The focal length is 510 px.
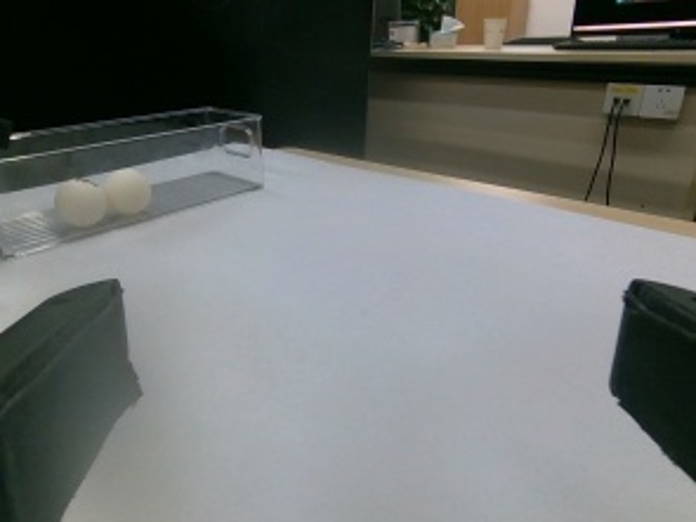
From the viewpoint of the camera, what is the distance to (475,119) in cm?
168.1

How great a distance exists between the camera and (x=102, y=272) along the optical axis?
0.35 metres

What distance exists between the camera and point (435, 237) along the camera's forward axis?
0.40 m

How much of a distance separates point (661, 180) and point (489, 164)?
0.49 meters

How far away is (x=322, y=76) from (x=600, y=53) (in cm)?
73.5

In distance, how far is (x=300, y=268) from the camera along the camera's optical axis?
0.35 metres

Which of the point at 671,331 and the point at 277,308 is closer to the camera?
the point at 671,331

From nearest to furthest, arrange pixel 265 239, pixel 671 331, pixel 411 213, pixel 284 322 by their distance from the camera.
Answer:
pixel 671 331
pixel 284 322
pixel 265 239
pixel 411 213

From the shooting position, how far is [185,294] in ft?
1.05

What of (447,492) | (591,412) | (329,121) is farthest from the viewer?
(329,121)

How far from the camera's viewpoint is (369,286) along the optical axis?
32.8 centimetres

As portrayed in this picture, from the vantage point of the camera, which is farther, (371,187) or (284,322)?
(371,187)

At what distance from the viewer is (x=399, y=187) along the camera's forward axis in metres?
0.52

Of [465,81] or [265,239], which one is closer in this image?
[265,239]

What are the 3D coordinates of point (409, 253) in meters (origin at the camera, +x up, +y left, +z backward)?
(0.005, -0.044, -0.374)

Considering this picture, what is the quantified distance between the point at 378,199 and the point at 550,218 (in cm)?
15.1

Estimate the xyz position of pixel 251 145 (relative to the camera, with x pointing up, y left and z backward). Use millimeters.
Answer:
(113, 95, -499)

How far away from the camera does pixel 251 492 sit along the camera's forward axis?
18.2cm

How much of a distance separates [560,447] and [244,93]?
963 mm

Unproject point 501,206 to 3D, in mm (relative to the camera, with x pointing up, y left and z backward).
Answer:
(48, -136, -464)

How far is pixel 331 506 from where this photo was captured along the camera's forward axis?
0.581 feet

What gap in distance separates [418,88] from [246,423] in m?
1.74

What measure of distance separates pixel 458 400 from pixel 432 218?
0.775 feet
